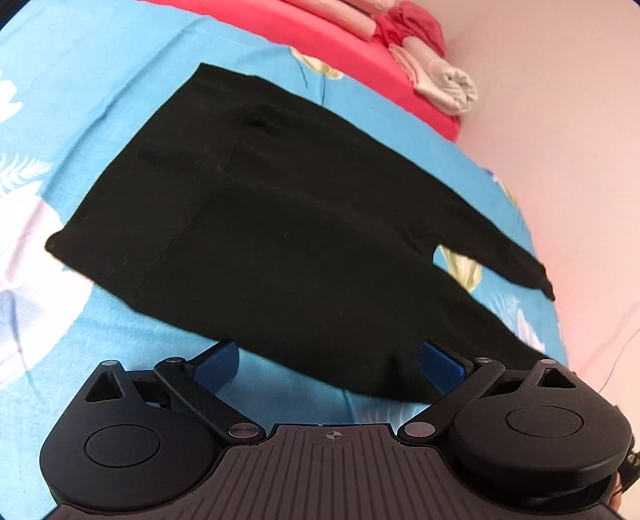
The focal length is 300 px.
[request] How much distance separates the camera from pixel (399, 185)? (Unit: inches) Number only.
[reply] 12.3
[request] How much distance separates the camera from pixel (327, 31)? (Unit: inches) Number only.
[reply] 25.2
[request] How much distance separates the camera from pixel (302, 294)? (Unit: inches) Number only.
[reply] 6.9
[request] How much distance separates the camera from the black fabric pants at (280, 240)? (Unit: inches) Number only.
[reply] 7.1
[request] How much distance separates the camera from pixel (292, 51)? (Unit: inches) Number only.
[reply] 14.4
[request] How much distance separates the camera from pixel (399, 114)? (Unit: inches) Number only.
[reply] 18.1
